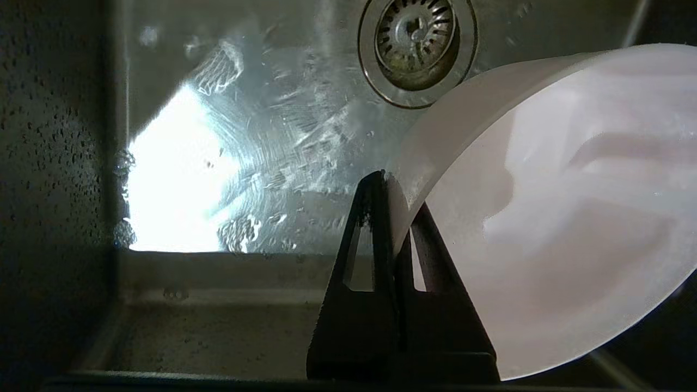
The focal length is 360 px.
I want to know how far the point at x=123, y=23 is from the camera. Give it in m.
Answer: 0.25 m
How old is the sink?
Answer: Can't tell from the photo.
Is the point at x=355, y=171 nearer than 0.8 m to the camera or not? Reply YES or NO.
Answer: YES
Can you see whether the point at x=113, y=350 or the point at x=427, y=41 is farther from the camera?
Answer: the point at x=427, y=41
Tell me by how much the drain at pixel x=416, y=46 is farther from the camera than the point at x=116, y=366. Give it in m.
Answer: 0.06 m
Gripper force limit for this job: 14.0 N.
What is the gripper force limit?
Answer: 14.0 N
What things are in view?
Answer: A sink, a drain, a whitish curved container and black gripper fingers.
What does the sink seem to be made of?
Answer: Metal, likely stainless steel.
